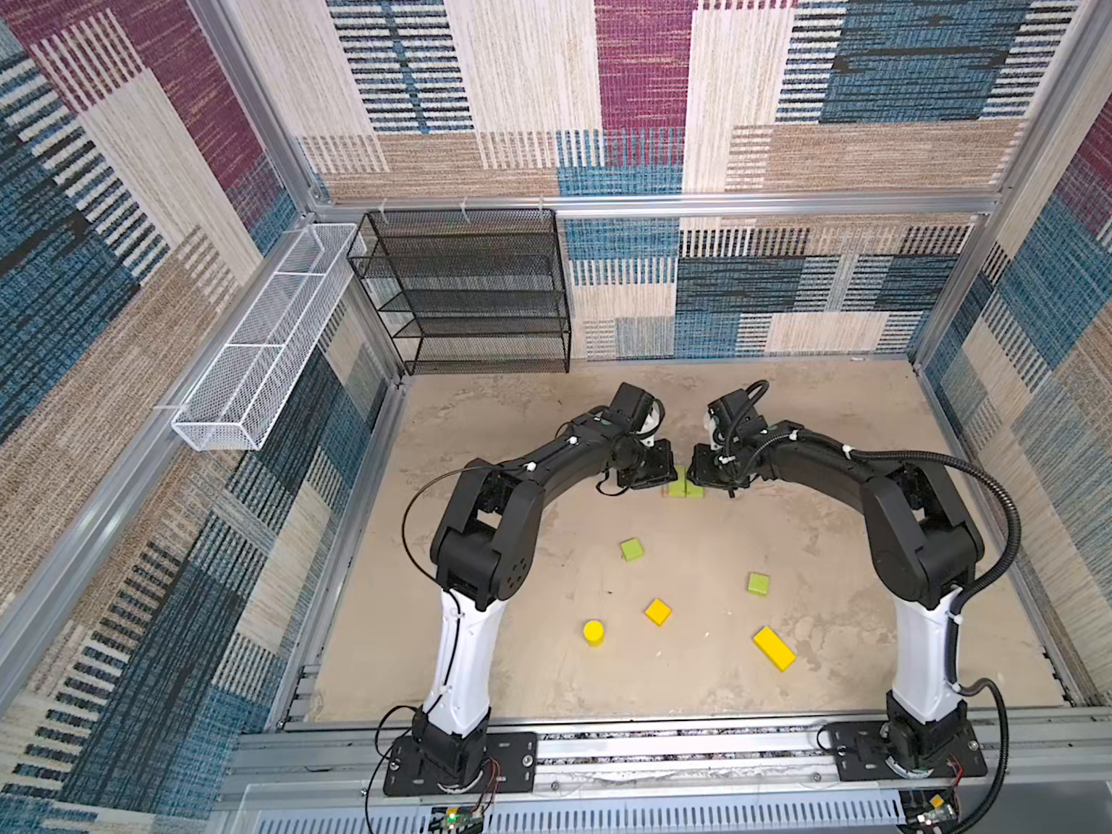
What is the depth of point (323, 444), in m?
1.00
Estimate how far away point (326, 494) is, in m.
1.00
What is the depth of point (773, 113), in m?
0.85
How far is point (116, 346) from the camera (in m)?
0.60
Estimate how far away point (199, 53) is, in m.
0.73
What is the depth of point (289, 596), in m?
0.89
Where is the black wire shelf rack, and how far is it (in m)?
(457, 293), 1.126 m
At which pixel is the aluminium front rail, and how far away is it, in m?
(1074, 774), 0.739 m
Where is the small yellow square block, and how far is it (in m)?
(658, 612), 0.872 m
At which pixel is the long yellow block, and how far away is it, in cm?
(767, 640), 84.6 cm
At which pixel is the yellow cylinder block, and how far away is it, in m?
(595, 633), 0.832 m
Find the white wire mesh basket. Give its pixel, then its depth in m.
(249, 373), 0.753 m
